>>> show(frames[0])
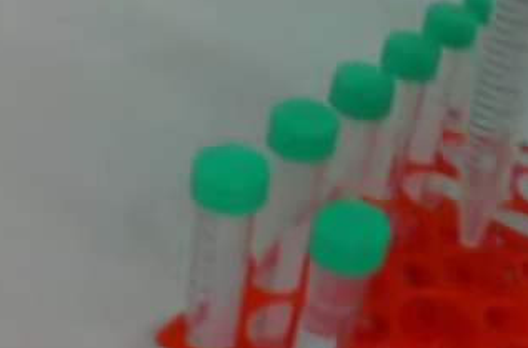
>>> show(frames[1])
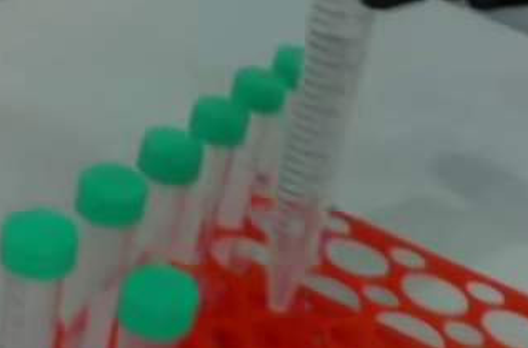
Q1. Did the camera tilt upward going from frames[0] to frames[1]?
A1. Yes

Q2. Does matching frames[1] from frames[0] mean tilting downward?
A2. No

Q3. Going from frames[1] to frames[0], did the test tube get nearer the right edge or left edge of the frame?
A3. Right edge

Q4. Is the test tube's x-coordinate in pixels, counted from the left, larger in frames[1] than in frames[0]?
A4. No

